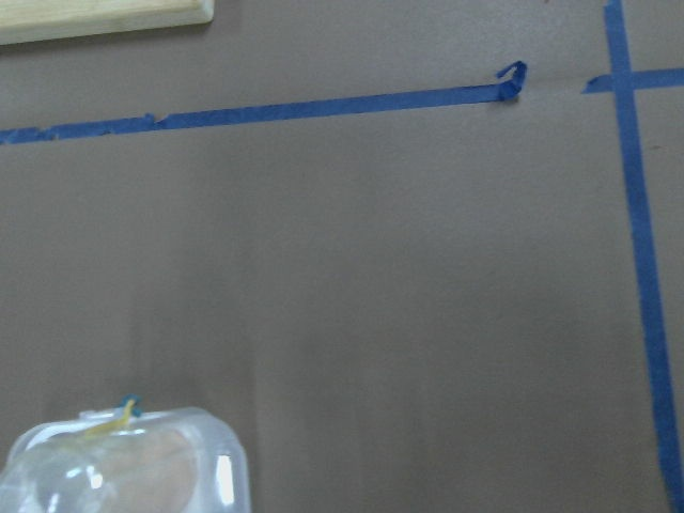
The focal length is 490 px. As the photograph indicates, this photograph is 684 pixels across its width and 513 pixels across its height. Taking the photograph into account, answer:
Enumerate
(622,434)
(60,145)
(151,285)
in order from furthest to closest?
(60,145) → (151,285) → (622,434)

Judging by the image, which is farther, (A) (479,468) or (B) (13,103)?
(B) (13,103)

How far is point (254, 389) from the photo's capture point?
26.8cm

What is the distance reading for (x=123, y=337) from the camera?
0.285 meters

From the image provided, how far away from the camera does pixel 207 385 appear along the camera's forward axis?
0.272m

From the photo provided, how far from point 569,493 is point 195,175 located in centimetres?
26.0

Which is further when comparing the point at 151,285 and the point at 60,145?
the point at 60,145

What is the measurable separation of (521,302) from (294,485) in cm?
15.0

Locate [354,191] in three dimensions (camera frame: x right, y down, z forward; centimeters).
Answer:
(0.6, -3.5, 27.6)

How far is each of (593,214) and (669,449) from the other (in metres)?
0.117

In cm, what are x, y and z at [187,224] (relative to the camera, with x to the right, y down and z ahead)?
(-9.1, -1.8, 29.0)

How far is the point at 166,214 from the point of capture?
0.293 meters

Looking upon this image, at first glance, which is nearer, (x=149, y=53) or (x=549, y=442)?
(x=549, y=442)

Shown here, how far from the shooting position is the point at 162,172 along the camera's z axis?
29.8 centimetres

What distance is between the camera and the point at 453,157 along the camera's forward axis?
270 mm

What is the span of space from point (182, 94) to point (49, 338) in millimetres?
167

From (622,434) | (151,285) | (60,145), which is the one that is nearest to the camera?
(622,434)

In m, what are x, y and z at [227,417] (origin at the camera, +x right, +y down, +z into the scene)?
(-0.063, 0.088, 0.268)

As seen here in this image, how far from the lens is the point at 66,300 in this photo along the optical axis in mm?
295

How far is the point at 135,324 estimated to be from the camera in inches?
11.22

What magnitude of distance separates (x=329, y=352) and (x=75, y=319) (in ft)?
0.506

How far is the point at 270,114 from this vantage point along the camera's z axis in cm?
29.2

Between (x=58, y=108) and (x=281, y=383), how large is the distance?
0.228 m
